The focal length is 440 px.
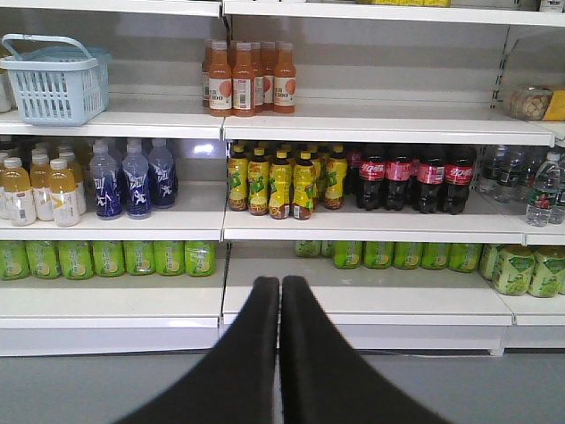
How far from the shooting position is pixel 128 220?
1.308 m

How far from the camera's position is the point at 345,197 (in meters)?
1.315

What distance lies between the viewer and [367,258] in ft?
4.595

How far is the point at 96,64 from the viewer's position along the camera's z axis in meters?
1.009

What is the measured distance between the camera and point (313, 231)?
115.1cm

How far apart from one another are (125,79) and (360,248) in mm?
870

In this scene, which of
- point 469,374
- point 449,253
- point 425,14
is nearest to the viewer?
point 425,14

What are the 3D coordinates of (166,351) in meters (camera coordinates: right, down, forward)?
(-0.364, 0.437, 1.407)

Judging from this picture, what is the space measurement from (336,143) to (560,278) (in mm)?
755

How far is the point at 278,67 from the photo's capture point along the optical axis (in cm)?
110.3

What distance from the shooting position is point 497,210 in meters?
1.285

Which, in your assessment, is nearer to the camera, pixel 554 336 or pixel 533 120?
pixel 533 120

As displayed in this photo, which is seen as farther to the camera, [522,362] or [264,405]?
[522,362]

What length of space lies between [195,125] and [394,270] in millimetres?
776

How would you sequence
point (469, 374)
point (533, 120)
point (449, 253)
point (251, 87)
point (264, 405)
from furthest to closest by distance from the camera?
point (449, 253), point (469, 374), point (533, 120), point (251, 87), point (264, 405)

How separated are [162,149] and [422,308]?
33.51 inches

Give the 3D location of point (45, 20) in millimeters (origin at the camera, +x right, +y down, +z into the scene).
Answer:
(-726, -590, 1346)

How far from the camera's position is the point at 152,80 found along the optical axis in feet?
4.230

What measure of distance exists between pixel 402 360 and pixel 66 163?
1.101m

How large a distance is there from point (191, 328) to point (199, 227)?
316 mm

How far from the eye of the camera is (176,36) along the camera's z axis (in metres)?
1.240

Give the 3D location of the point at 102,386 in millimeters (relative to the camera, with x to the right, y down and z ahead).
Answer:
(-512, 495, 1281)

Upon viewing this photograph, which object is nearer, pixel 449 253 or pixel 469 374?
pixel 469 374
